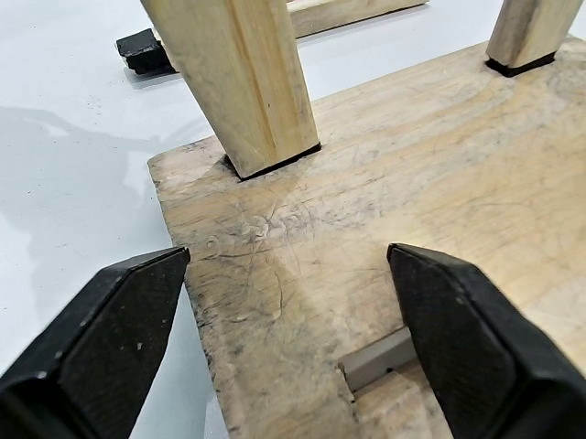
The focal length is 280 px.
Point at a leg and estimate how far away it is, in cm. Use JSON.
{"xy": [233, 48], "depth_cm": 9.4}
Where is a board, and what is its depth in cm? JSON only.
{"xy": [452, 157], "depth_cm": 12.3}
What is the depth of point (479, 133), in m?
0.130
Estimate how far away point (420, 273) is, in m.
0.077
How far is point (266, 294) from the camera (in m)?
0.097
